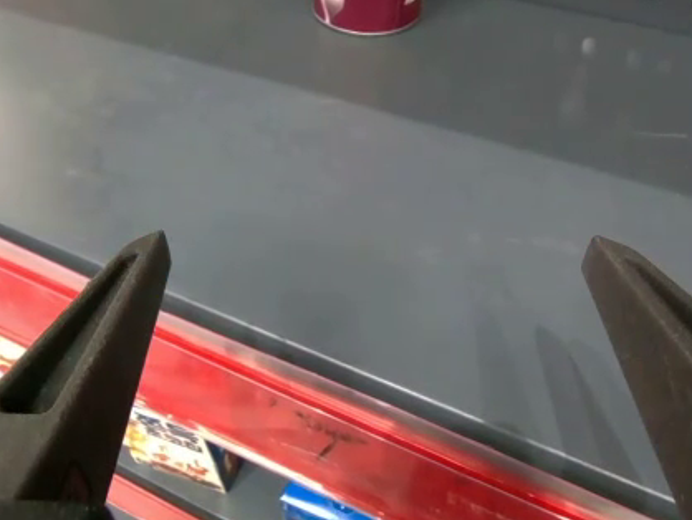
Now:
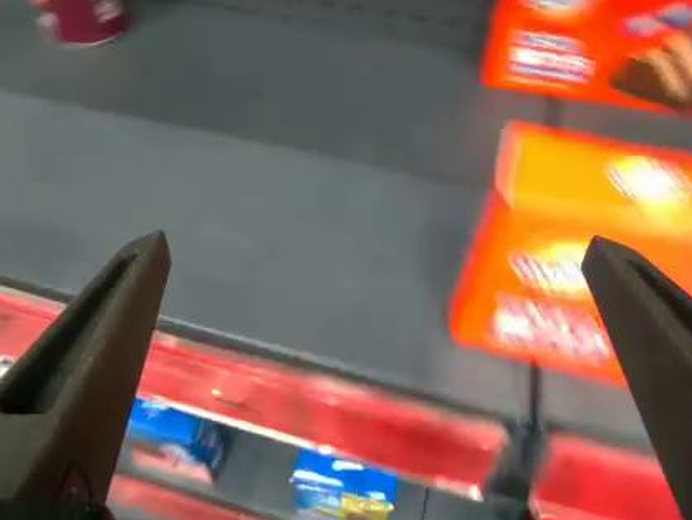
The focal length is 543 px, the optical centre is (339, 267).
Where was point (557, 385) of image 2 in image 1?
out of view
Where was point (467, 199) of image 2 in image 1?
out of view
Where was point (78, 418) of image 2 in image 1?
on the gripper
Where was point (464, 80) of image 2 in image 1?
out of view
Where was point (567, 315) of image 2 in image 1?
out of view
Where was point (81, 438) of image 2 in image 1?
on the gripper
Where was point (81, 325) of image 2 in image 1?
on the gripper
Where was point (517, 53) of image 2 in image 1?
out of view
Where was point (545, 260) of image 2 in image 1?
out of view
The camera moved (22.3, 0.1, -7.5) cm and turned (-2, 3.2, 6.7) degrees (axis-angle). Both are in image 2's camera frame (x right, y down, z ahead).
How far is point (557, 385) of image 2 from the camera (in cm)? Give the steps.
In image 1: out of view, so can't triangulate
Estimated depth ~ 24.7 cm
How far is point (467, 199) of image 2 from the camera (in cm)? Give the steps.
In image 1: out of view, so can't triangulate
Estimated depth ~ 31.6 cm
